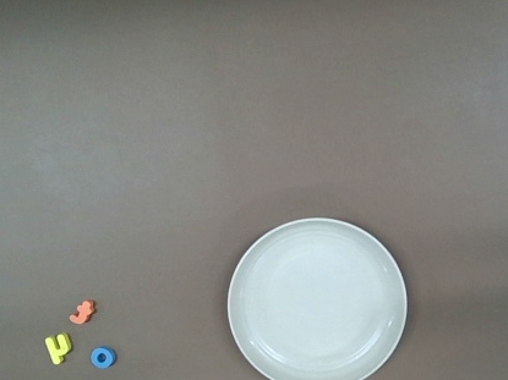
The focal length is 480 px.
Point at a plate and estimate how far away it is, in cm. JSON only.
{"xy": [317, 290], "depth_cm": 54.0}
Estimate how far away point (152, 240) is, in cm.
53.7
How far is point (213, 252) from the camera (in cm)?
53.9
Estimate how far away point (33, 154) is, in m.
0.523
